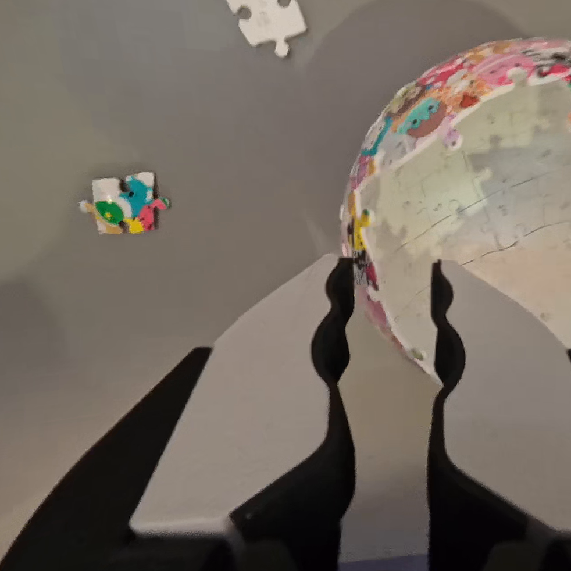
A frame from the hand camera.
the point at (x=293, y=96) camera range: 22.6 centimetres
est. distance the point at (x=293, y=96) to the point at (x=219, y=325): 12.7 centimetres
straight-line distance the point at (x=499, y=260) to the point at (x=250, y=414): 8.7 centimetres
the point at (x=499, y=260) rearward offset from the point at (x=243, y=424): 4.8 centimetres
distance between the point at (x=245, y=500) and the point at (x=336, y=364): 4.2 centimetres
